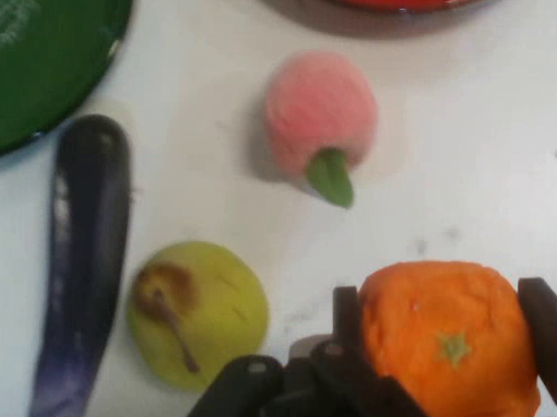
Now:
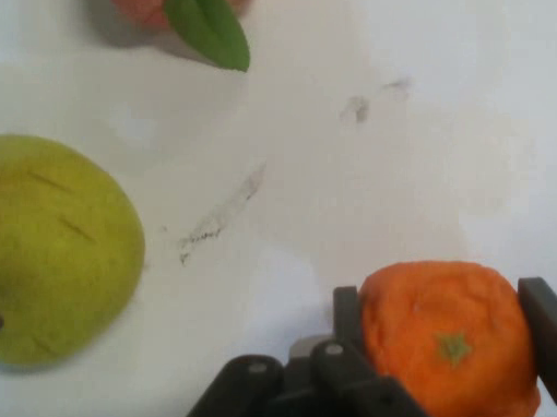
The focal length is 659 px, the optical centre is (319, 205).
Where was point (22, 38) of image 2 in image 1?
[204, 165]
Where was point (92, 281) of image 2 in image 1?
[243, 346]
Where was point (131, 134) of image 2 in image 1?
[265, 240]
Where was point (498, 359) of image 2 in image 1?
moved
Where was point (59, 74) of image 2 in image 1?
[225, 192]
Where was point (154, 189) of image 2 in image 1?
[274, 280]
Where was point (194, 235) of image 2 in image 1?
[296, 315]
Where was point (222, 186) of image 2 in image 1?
[319, 285]
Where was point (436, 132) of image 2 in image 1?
hidden
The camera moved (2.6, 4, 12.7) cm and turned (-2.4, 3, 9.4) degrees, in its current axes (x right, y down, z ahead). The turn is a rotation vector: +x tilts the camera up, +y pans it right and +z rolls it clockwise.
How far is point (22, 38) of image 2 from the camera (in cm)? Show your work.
In image 1: (204, 165)
Lens distortion: small
Corrected for the turn = (204, 165) rotated by (2.4, -3, -9.4) degrees = (160, 159)
Shift in x = 160 - 22 = 138 px
Pixels from centre = 160 - 319 = -159 px
Depth = (focal length * move right - pixels from centre * move ahead) / shift = (659 * 2.6 - (-159) * 12.7) / 138 = (1713.4 - (-2019.3)) / 138 = 3732.7 / 138 = 27.0 cm
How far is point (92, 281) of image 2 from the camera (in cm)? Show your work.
In image 1: (243, 346)
Lens distortion: small
Corrected for the turn = (243, 346) rotated by (2.4, -3, -9.4) degrees = (231, 332)
Shift in x = 231 - 92 = 139 px
Pixels from centre = 231 - 319 = -88 px
Depth = (focal length * move right - pixels from centre * move ahead) / shift = (659 * 2.6 - (-88) * 12.7) / 139 = (1713.4 - (-1117.6)) / 139 = 2831 / 139 = 20.4 cm
